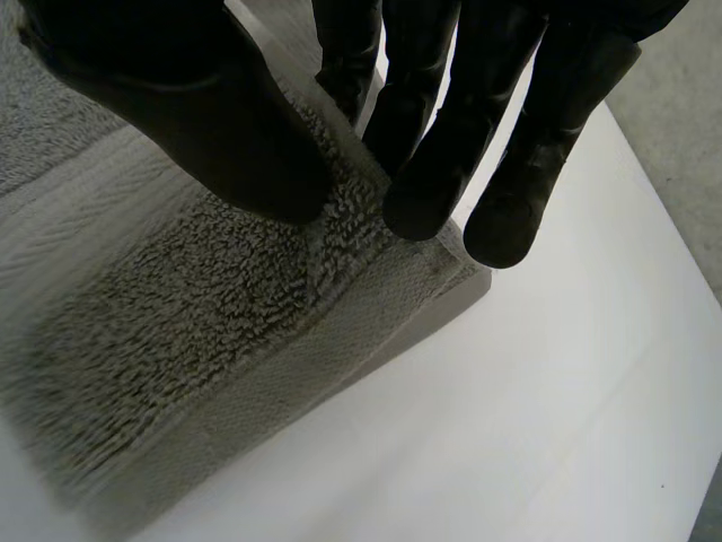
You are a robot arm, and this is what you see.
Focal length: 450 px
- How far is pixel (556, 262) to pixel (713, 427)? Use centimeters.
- Just about 25.5 centimeters.
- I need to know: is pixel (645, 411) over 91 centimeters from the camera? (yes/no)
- no
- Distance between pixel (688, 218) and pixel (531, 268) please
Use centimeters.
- About 35.4 centimeters.
